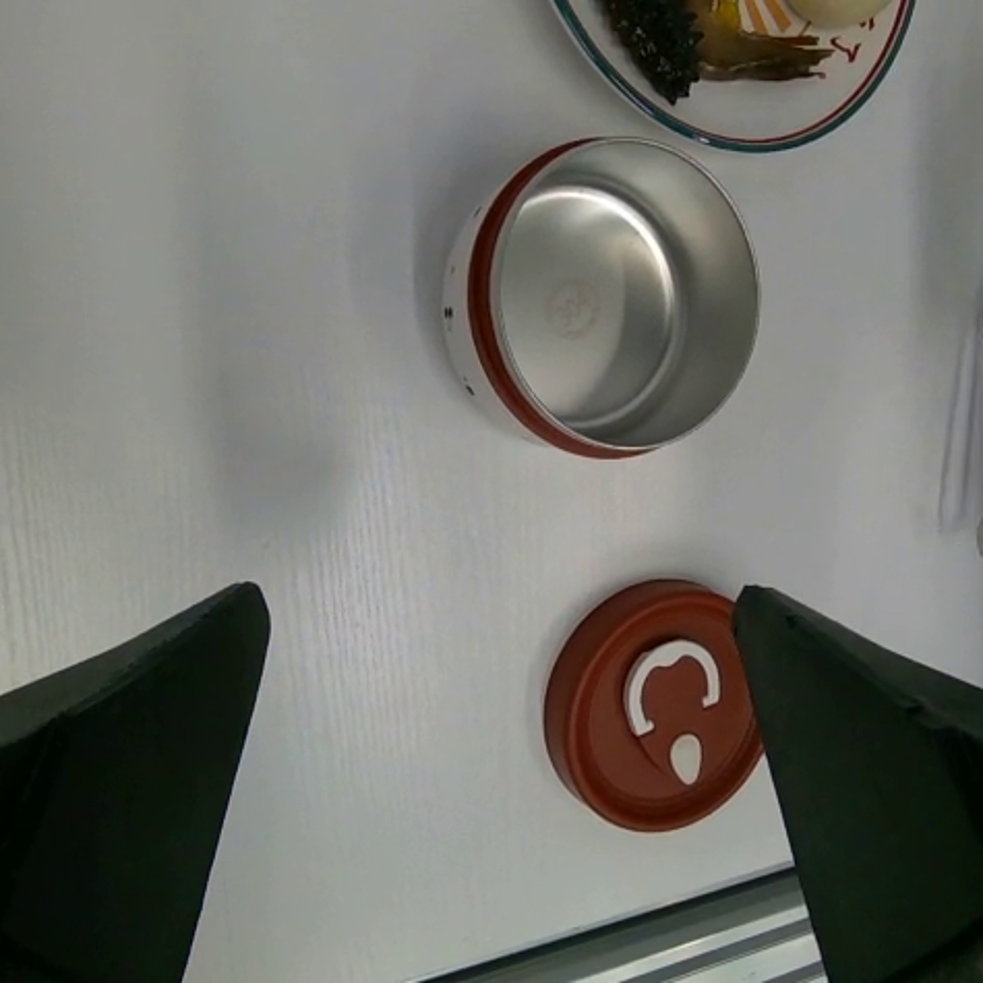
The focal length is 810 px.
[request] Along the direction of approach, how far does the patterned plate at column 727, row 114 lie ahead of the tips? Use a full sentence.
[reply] The approach-axis offset between the TCP and the patterned plate at column 727, row 114 is 267 mm.
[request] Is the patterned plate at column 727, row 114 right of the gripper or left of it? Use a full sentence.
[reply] Horizontally, the patterned plate at column 727, row 114 is offset from the gripper to the right.
